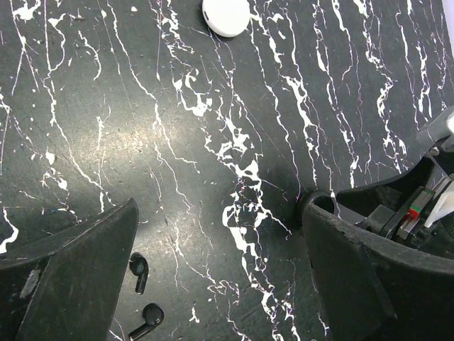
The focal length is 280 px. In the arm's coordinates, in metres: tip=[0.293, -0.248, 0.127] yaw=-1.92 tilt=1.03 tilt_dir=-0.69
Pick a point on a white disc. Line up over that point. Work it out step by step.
White disc: at (228, 17)
Where the gripper would land: (159, 201)
Offset right in the picture: about 0.058 m
Offset up in the picture: about 0.179 m
Picture right, in the arm's axes = (cos(yaw), sin(yaw)) = (cos(-1.92), sin(-1.92)) = (-0.342, -0.940)
Picture up, in the arm's axes = (-sin(yaw), cos(yaw)) = (0.940, -0.342)
Move = offset right * picture right + offset up * picture up = 0.058 * (-0.342, -0.940) + 0.179 * (0.940, -0.342) = (0.148, -0.116) m
New position = tip + move = (0.293, -0.248) + (0.148, -0.116) = (0.441, -0.364) m
Distance to move = sqrt(0.148^2 + (-0.116)^2) = 0.188 m
Lined up before moving (within 0.02 m)? 0.188 >= 0.02, so no
